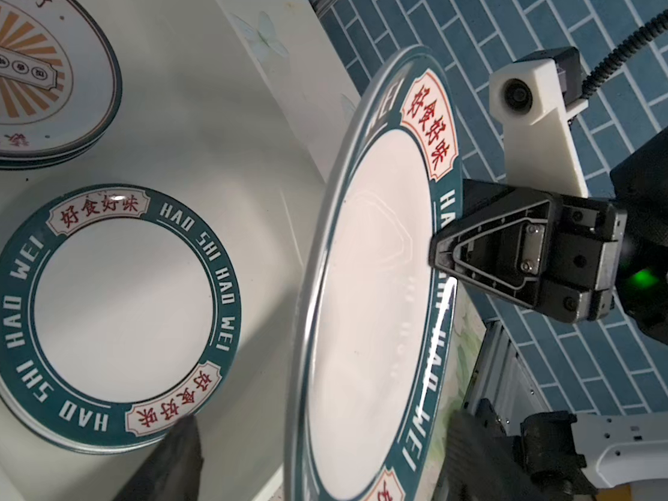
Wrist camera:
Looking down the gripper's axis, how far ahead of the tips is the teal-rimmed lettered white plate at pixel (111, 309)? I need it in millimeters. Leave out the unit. 177
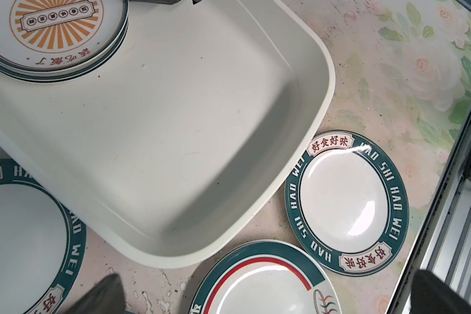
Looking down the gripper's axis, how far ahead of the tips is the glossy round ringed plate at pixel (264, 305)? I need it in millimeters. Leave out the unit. 154
